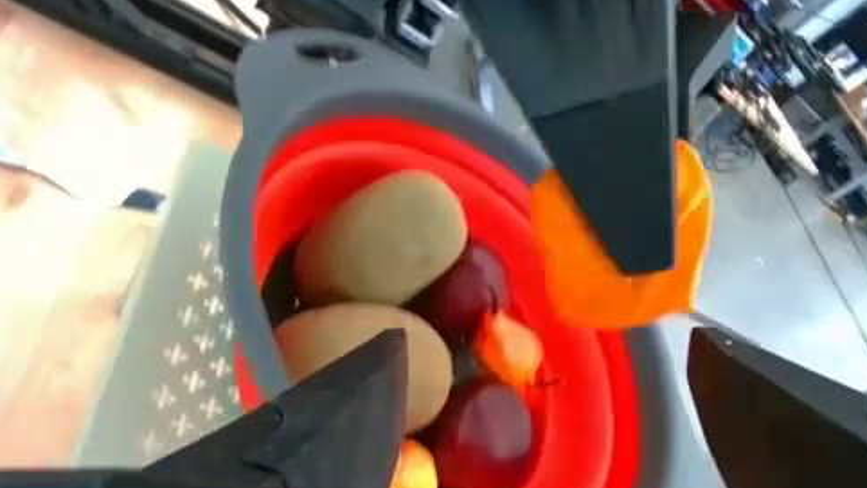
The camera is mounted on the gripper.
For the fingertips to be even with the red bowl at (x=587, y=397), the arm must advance 13.5cm.
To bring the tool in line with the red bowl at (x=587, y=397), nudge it right.
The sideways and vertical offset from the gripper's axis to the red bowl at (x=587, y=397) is 3.5cm to the right and 10.4cm down.
